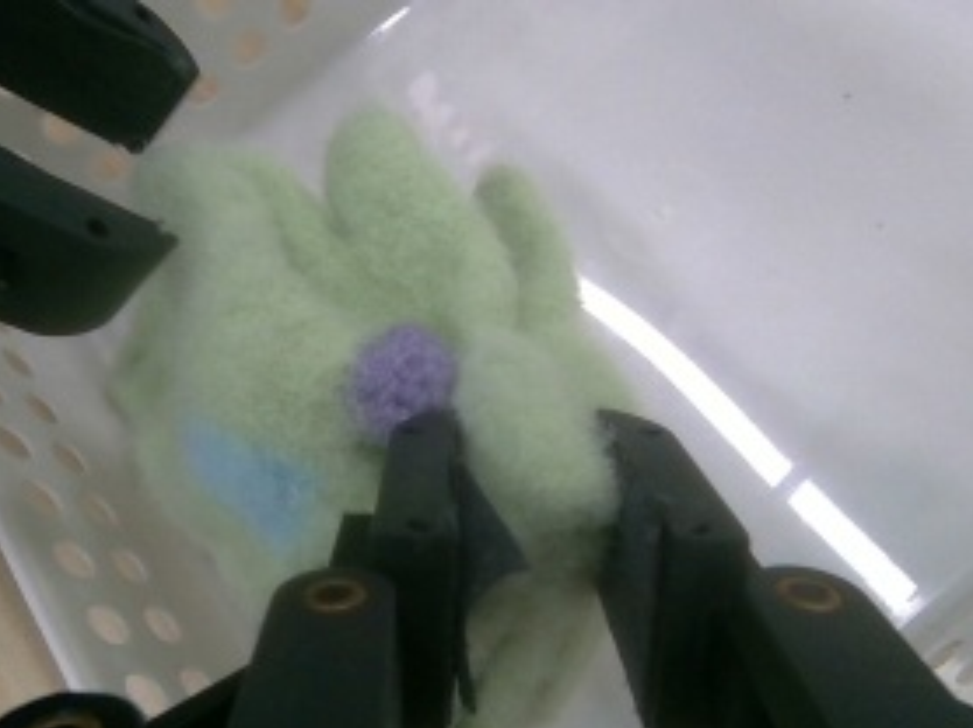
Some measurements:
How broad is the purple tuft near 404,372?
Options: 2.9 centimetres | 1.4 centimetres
1.4 centimetres
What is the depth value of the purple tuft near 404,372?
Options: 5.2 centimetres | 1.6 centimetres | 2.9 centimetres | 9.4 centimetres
9.4 centimetres
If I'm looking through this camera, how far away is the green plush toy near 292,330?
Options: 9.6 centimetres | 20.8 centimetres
9.6 centimetres
